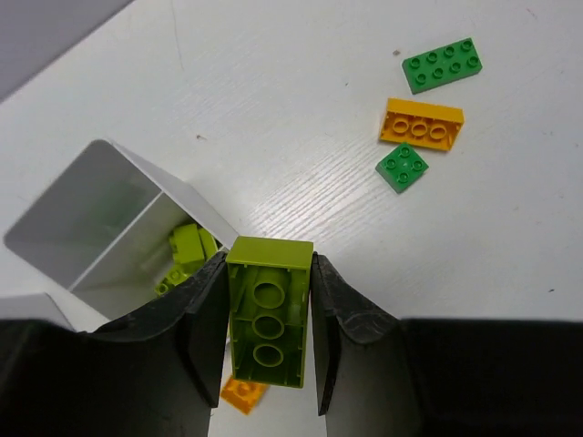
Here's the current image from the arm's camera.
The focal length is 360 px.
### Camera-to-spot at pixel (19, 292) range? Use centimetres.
36.2

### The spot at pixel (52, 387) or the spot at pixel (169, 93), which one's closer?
spot at pixel (52, 387)

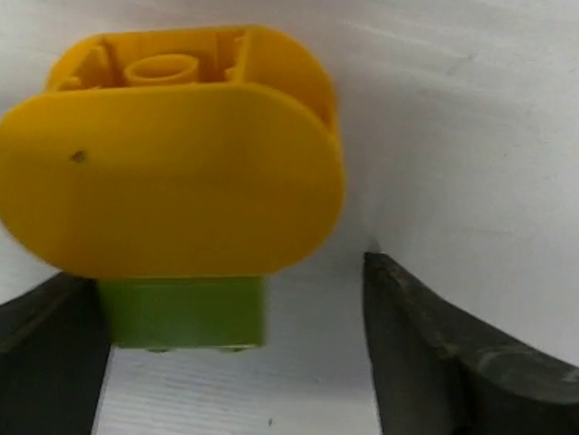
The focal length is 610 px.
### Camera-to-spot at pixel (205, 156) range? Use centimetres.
10.1

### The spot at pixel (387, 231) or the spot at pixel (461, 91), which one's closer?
spot at pixel (461, 91)

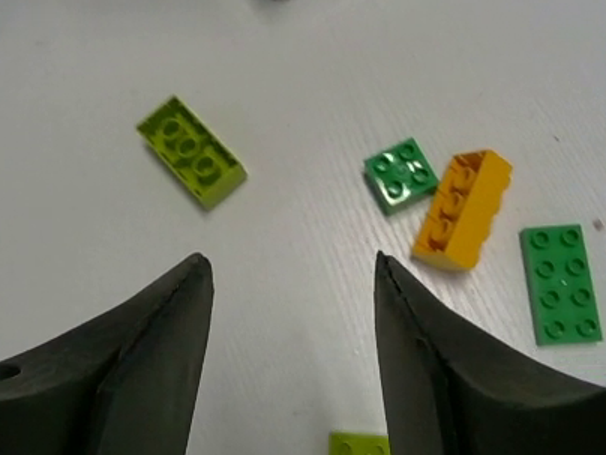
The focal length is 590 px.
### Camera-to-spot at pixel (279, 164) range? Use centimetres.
35.7

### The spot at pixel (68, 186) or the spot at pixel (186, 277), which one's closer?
spot at pixel (186, 277)

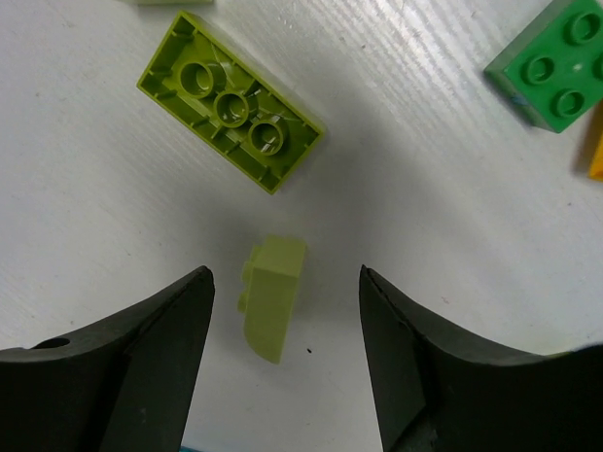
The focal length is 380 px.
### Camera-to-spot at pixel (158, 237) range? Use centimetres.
18.8

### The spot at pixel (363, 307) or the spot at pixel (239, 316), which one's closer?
spot at pixel (363, 307)

